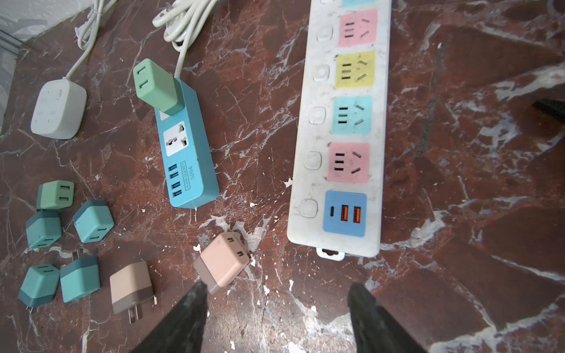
If the robot exchanged the positions of the blue power strip at pixel (186, 152) and the white power strip at pixel (342, 131), would the blue power strip at pixel (186, 152) appear on the right or left of the white power strip at pixel (342, 131)?
1) left
2) right
2
After turning the image a quarter turn clockwise, would the pink plug at pixel (131, 286) sit above or below the white power strip at pixel (342, 131)?
1) below
2) above
2
If the image were rotated by four quarter turns, would the pink plug at pixel (131, 286) sit on the left or right?
1) right
2) left
2
From the camera's view, to which side is the green plug at pixel (156, 85) displaced from the gripper, right or left?
1) left
2) right
1
Which edge of the photo, left or right, is the blue power strip at pixel (186, 152) farther from?
1) right
2) left
1
